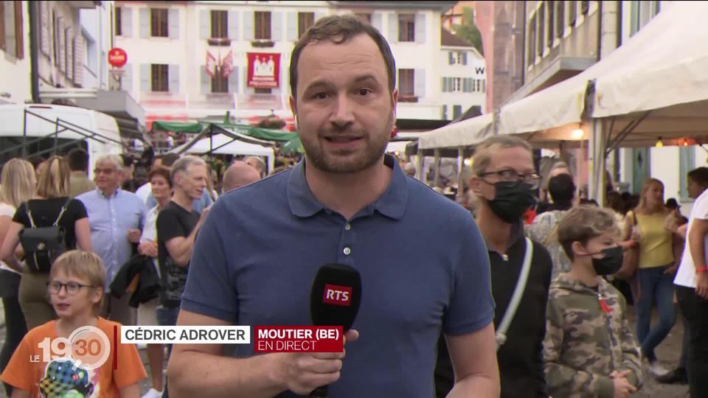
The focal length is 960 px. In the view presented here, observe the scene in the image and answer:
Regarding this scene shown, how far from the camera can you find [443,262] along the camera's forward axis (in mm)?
1980

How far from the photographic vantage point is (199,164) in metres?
6.62

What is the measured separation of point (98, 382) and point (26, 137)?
1195 centimetres

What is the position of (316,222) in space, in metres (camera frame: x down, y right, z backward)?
(0.05, -0.08, -1.99)

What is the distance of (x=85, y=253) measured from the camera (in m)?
4.52

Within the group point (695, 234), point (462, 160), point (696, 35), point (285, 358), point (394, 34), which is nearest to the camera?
point (285, 358)

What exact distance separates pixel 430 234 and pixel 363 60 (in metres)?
0.38

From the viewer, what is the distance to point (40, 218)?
21.0 feet

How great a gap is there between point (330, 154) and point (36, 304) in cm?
474

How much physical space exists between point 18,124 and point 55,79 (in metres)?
14.5

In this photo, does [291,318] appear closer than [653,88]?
Yes

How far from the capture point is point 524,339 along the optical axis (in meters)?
3.28

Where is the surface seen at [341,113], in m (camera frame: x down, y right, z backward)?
(-0.17, -0.03, -1.89)

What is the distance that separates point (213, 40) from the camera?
55906 mm

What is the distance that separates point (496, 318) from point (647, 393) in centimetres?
495

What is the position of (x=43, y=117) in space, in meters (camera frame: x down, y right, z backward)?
(-1.13, -4.31, -13.31)

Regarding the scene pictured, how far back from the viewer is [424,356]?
1.98 metres

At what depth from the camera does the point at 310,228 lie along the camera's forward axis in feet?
6.49

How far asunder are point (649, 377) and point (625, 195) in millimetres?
3646

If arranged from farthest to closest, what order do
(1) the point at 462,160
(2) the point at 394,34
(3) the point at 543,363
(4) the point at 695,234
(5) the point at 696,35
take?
(2) the point at 394,34 > (1) the point at 462,160 > (5) the point at 696,35 > (4) the point at 695,234 > (3) the point at 543,363

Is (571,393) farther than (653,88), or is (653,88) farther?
(653,88)

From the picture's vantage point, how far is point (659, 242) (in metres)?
8.98
